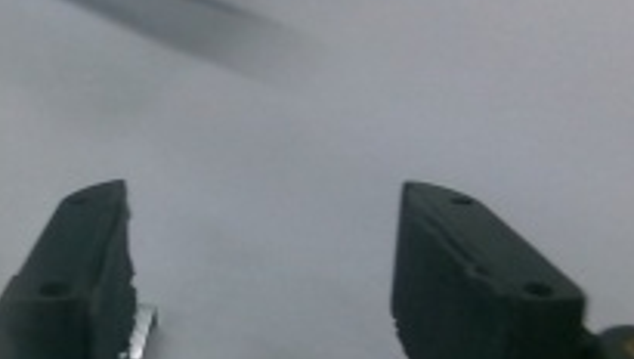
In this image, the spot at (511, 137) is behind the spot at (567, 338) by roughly 11.0 centimetres.
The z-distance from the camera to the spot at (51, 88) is 17.6 centimetres.
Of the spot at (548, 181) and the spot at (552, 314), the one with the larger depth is the spot at (548, 181).
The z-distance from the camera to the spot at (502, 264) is 7.8 centimetres.
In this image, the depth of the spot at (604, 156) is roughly 18.2 centimetres.
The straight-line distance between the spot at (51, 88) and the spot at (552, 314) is 14.7 centimetres.
